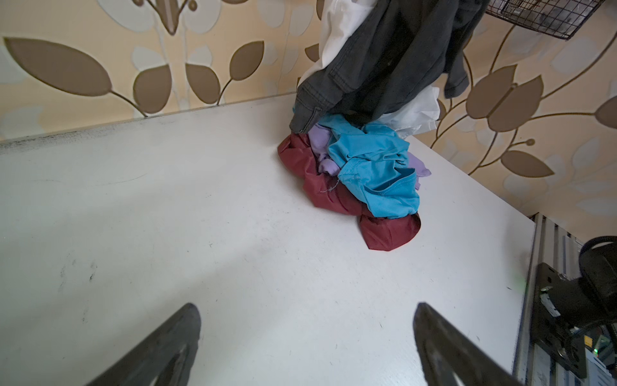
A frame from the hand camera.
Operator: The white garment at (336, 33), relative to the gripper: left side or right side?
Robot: Right, I think.
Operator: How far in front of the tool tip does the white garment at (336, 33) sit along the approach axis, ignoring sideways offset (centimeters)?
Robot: Looks like 32 centimeters.
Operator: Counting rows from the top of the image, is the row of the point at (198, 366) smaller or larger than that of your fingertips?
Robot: The row number is larger for the point at (198, 366).
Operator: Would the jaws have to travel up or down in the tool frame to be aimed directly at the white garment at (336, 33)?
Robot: It's up.
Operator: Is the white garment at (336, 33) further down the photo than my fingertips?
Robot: No.
